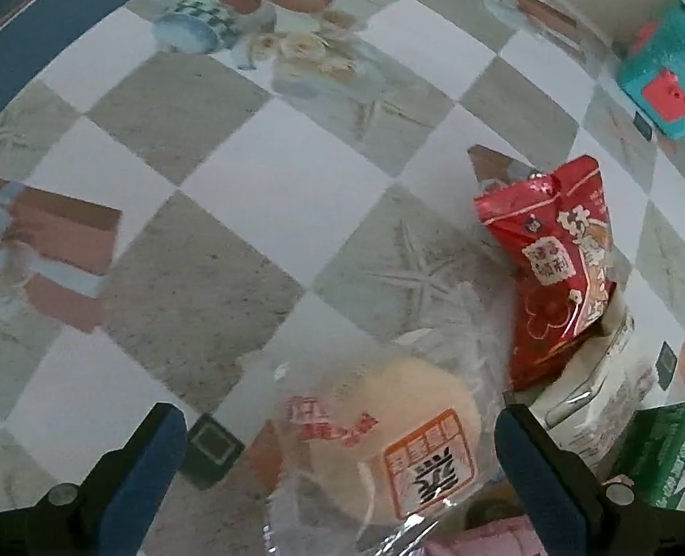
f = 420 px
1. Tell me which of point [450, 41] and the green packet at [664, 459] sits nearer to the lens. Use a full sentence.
Of point [450, 41] and the green packet at [664, 459], the shallower in depth is the green packet at [664, 459].
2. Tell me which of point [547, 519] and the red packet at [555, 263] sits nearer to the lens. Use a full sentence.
Of point [547, 519] and the red packet at [555, 263], the shallower in depth is point [547, 519].
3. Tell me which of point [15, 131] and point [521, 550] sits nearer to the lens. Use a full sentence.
Of point [15, 131] and point [521, 550], the shallower in depth is point [521, 550].
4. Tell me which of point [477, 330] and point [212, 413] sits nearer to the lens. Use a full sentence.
Of point [477, 330] and point [212, 413], the shallower in depth is point [212, 413].
